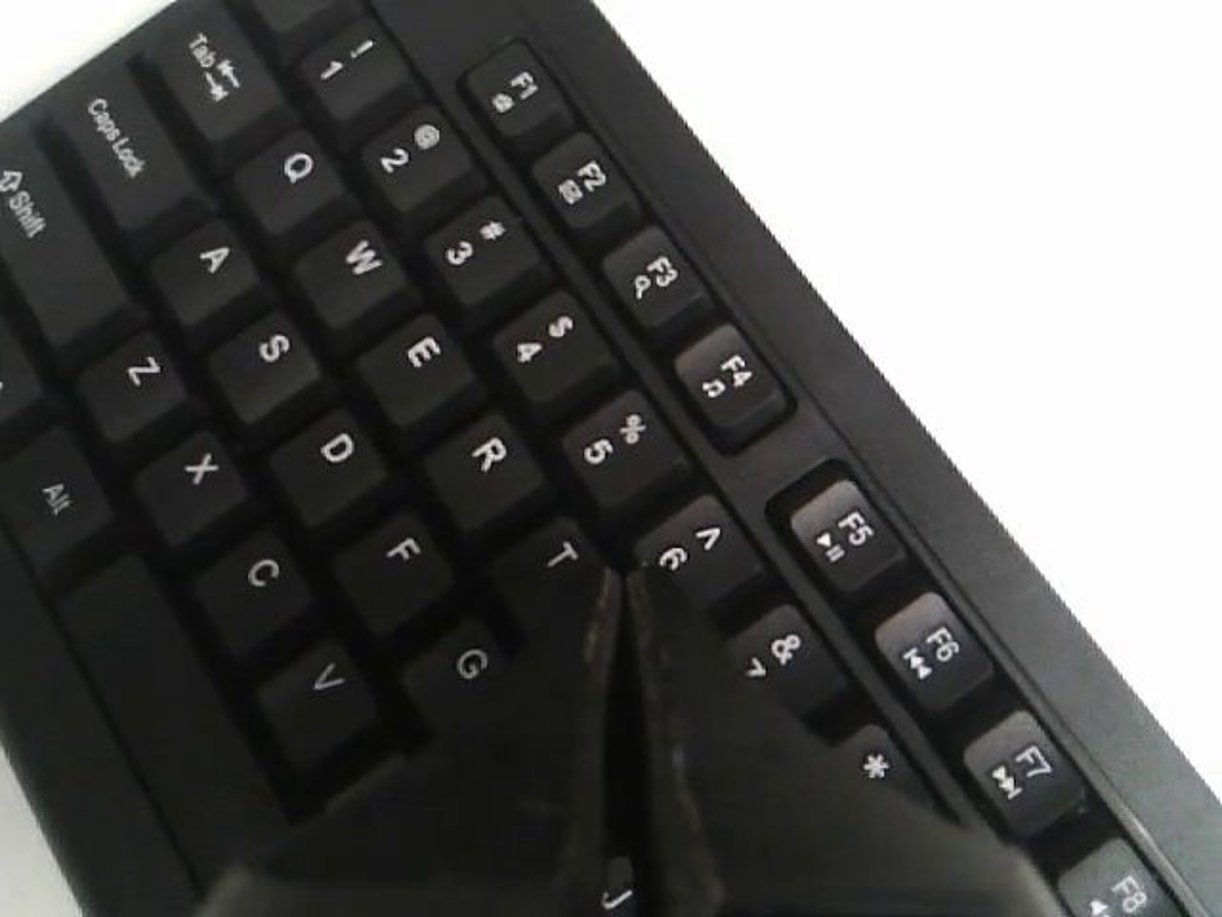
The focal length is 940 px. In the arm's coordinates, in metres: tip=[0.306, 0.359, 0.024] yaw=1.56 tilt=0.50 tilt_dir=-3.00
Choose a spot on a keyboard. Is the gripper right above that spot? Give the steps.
Keyboard: pixel (344, 344)
Where the gripper would land: (626, 669)
Offset right in the image: about -0.045 m
Offset up in the image: about 0.048 m
Image right, in the arm's axes = (cos(yaw), sin(yaw)) = (cos(1.56), sin(1.56)) = (0.011, 1.000)
Image up, in the arm's axes = (-sin(yaw), cos(yaw)) = (-1.000, 0.011)
Move = offset right * image right + offset up * image up = -0.045 * (0.011, 1.000) + 0.048 * (-1.000, 0.011) = (-0.048, -0.044) m
New position = tip + move = (0.306, 0.359) + (-0.048, -0.044) = (0.258, 0.315) m
Distance to move = sqrt((-0.048)^2 + (-0.044)^2) = 0.065 m
Lined up (within 0.02 m)? 0.065 >= 0.02, so no
